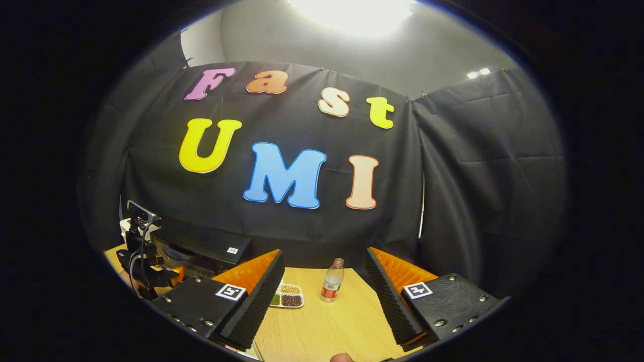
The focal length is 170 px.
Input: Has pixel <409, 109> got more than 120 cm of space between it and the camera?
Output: No.
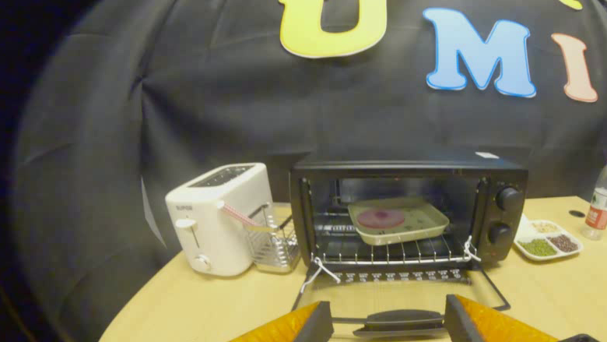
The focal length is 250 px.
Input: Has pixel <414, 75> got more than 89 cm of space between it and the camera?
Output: No.
